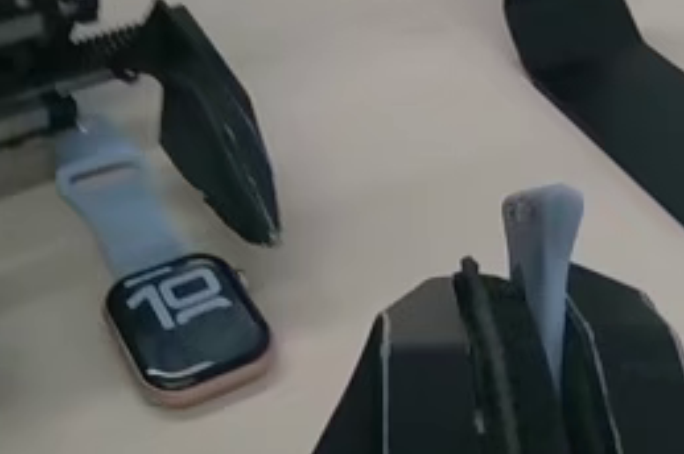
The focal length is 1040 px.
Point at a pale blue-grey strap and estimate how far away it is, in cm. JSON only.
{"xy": [104, 175], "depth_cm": 30.7}
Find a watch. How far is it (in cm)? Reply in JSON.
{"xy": [186, 320], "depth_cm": 25.4}
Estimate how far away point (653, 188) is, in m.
0.319
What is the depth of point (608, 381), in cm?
7.0
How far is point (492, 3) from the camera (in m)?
0.408
